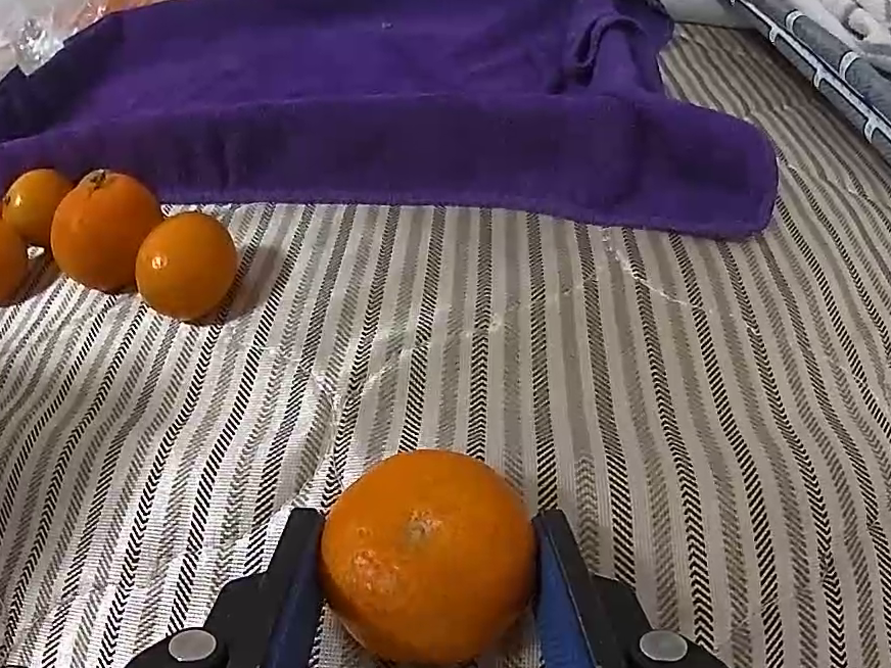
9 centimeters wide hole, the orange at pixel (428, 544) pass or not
Yes

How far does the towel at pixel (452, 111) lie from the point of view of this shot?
19.0 centimeters

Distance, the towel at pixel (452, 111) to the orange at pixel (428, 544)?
14.4 centimeters

